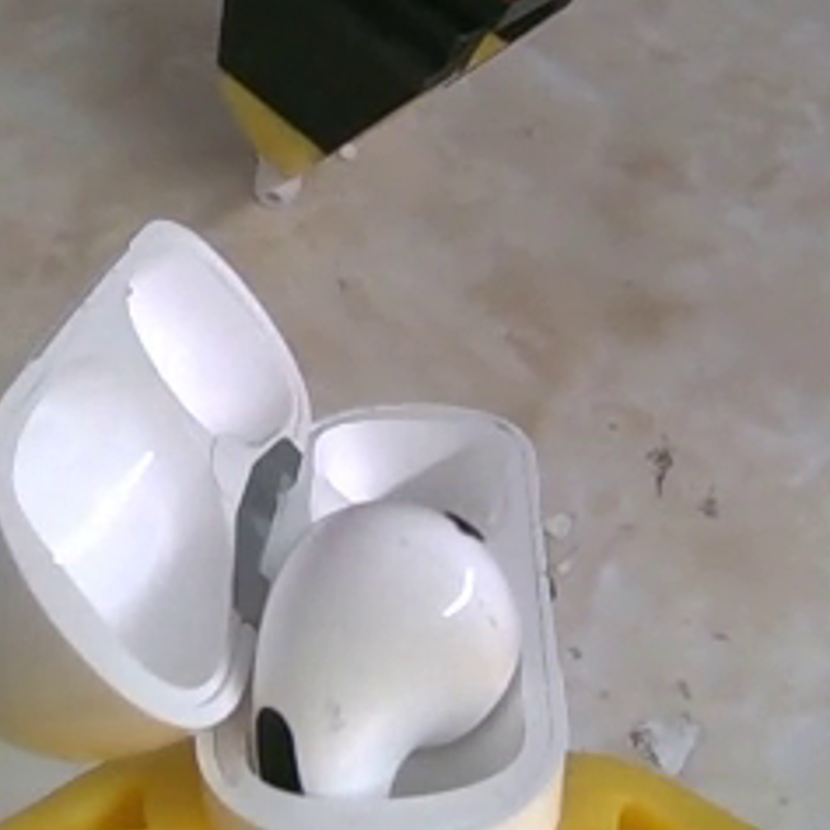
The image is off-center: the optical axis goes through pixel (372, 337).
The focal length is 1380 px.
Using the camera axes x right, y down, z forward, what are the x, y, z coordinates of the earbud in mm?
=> (1, 16, 76)
